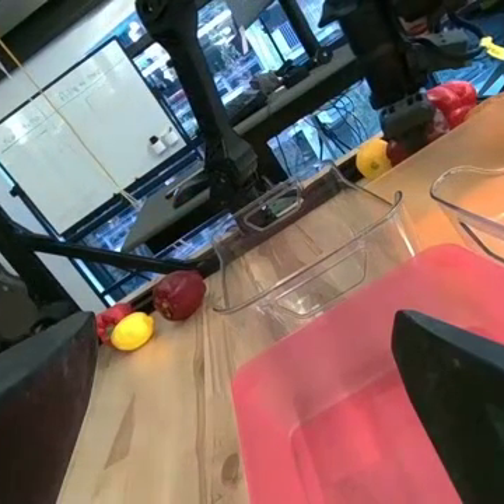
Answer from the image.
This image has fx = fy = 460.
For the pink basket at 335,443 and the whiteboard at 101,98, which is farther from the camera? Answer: It would be the whiteboard.
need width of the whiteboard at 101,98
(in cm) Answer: About 113.9 cm across.
